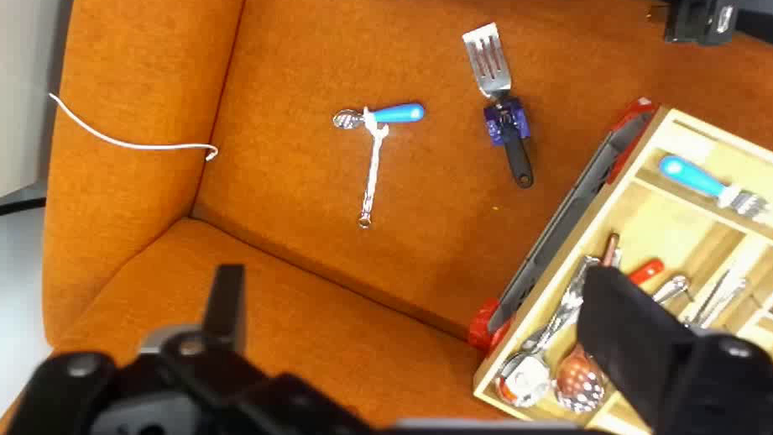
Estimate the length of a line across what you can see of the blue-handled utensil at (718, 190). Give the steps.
True size ≈ 13.4 cm
Edge pixels: (659, 162), (765, 213)
Size in the image = √((765 − 659)² + (213 − 162)²) = 118 px
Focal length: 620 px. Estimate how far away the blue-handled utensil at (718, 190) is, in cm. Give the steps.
Distance from the camera = focal length × true size ÷ size in the image = 620 × 13.4 ÷ 118 = 70.4 cm
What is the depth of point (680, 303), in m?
0.799
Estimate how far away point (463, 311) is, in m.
1.015
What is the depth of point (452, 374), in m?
0.936
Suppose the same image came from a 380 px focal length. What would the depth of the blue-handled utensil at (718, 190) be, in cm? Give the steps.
Distance from the camera = focal length × true size ÷ size in the image = 380 × 13.4 ÷ 118 = 43.2 cm
